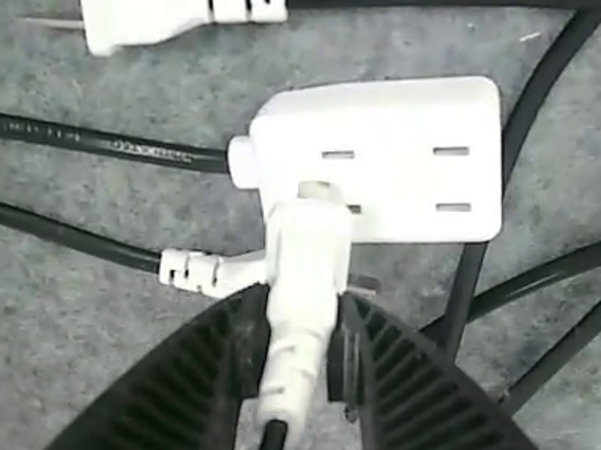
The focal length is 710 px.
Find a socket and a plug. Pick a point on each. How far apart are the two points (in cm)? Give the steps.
Socket: at (377, 157), depth ~ 14.6 cm
Plug: at (303, 277), depth ~ 12.9 cm
Difference across the image ~ 2.7 cm
Depth difference = 14.6 - 12.9 = 1.7 cm
Straight-line distance = sqrt(difference across the image**2 + depth difference**2) = sqrt(2.7**2 + 1.7**2) = 3.2 cm
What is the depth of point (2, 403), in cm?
20.4
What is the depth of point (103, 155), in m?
0.164
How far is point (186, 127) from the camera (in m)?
0.164
